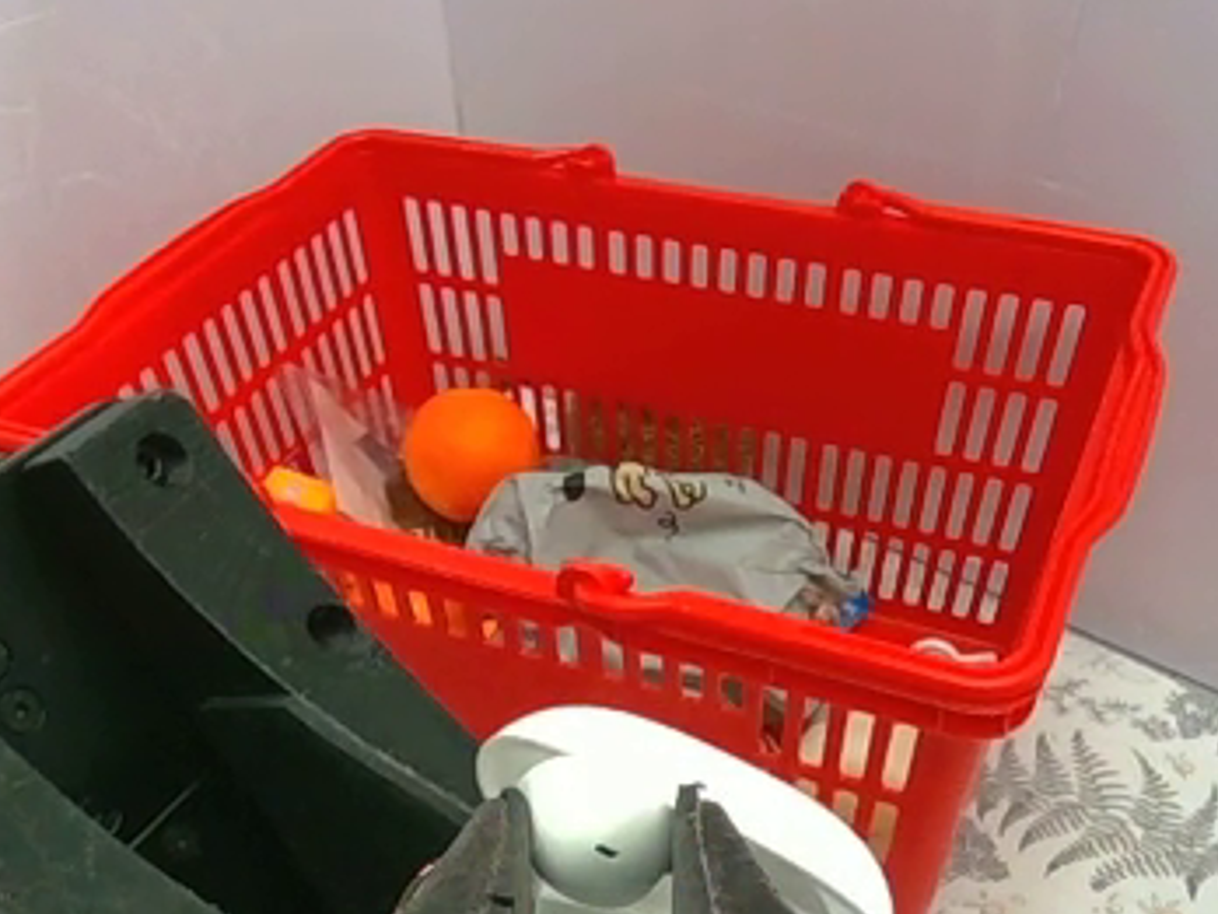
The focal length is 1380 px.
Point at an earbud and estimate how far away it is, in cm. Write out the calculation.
Location: (596, 817)
Opposite edges: (596, 761), (596, 905)
Span in pixels = 905 - 761 = 144 px
Physical span ≈ 1.6 cm
Distance = focal length * physical span / span in pixels = 1380 * 1.6 / 144 = 15.3 cm
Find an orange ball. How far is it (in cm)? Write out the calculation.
Location: (470, 439)
Opposite edges: (413, 489), (517, 406)
Span in pixels = sqrt((517 - 413)^2 + (489 - 406)^2) = 133 px
Physical span ≈ 7.4 cm
Distance = focal length * physical span / span in pixels = 1380 * 7.4 / 133 = 76.8 cm
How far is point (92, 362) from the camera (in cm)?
60.8
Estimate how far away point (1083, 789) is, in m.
0.701
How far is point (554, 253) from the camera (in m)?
0.744
